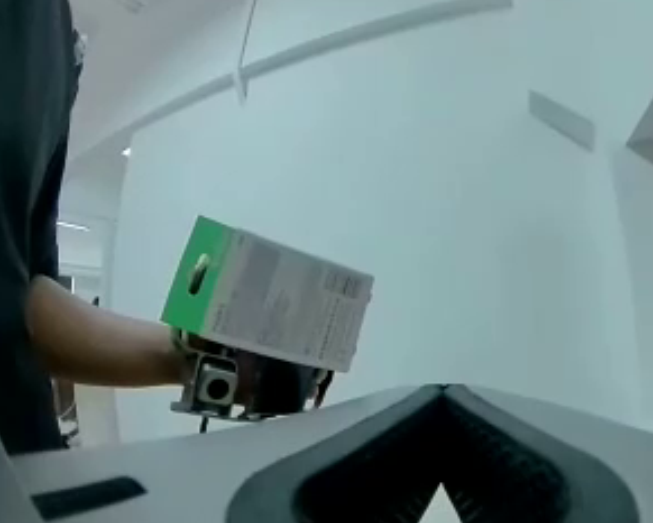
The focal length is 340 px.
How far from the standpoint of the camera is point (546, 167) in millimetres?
825

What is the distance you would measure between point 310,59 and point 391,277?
1.046m

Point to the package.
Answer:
(270, 295)

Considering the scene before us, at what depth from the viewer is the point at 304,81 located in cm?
140.7

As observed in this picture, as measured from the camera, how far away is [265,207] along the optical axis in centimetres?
142.1

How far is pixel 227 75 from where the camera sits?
5.328 ft

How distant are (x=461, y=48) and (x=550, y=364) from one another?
1.128 metres

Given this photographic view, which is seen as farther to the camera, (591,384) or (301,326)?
(591,384)

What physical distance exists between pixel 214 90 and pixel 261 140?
1.736 ft

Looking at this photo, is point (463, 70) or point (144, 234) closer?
point (463, 70)

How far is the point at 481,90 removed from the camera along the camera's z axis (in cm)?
96.4

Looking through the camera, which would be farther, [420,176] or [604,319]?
[420,176]

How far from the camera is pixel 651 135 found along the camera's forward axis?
0.521 m

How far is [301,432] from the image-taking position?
0.281ft

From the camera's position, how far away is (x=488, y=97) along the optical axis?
949 millimetres

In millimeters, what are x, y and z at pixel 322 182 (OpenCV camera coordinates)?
(-24, -291, 1277)

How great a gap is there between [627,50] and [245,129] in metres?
1.507

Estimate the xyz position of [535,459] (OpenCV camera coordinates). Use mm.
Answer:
(41, 45, 59)
